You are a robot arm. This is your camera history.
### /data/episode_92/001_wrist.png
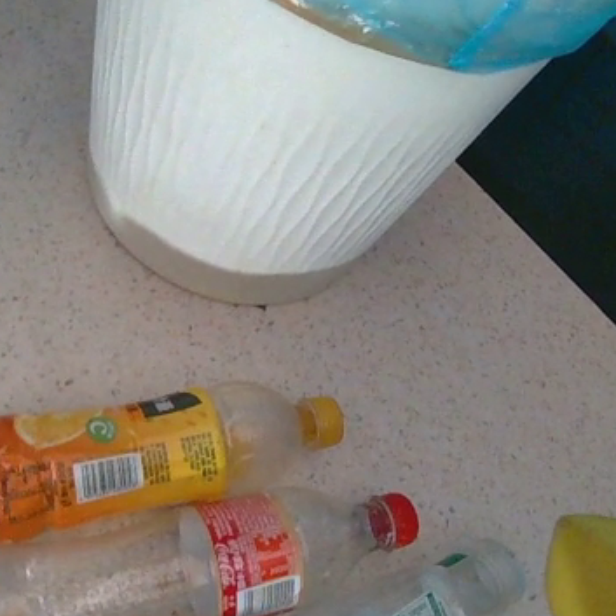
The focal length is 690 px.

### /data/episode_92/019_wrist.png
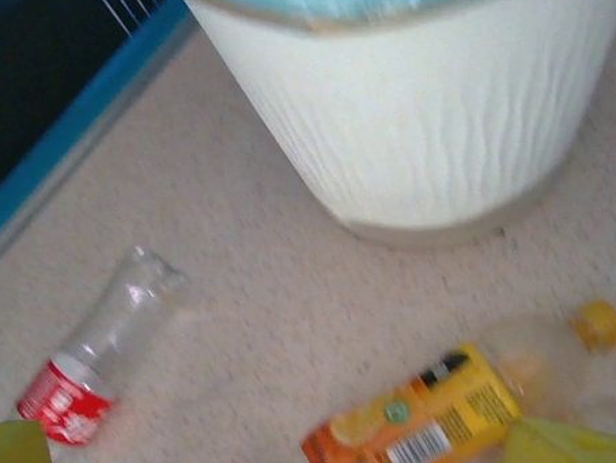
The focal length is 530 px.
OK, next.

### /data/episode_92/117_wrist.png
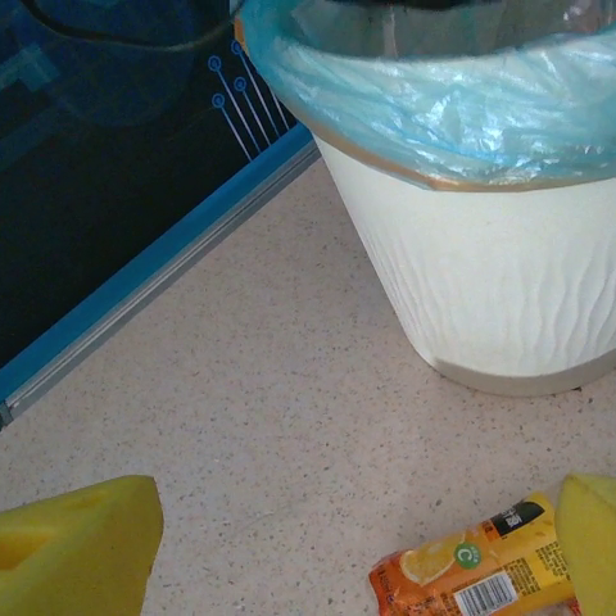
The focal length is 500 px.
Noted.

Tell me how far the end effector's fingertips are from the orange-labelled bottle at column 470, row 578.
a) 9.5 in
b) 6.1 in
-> a
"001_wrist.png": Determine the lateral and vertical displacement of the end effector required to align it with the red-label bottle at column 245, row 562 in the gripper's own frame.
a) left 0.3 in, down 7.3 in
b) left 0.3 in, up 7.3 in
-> a
